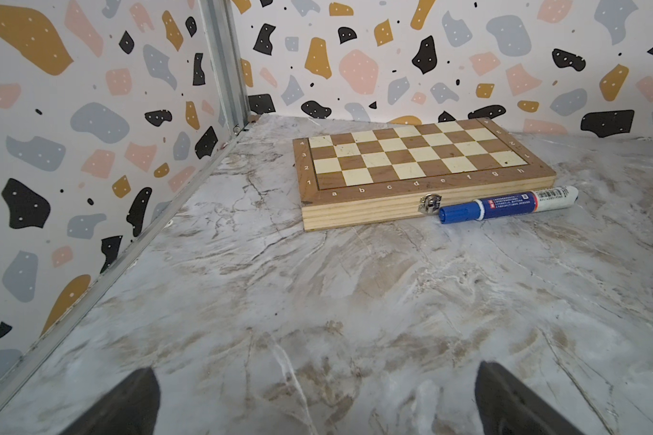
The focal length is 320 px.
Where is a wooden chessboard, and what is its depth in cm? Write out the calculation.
Pixel: (367, 174)
Opposite edges: (299, 185), (534, 155)
Span in pixels = √((534 - 299)² + (185 - 155)²) = 237 px
Physical span ≈ 23.8 cm
Depth = focal length · physical span / span in pixels = 320 · 23.8 / 237 = 32.1 cm
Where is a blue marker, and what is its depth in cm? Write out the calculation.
Pixel: (555, 198)
Opposite edges: (439, 216), (577, 194)
Span in pixels = √((577 - 439)² + (216 - 194)²) = 140 px
Physical span ≈ 13.0 cm
Depth = focal length · physical span / span in pixels = 320 · 13.0 / 140 = 29.7 cm
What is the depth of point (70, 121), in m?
0.29
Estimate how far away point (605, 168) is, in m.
0.35
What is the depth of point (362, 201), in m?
0.29
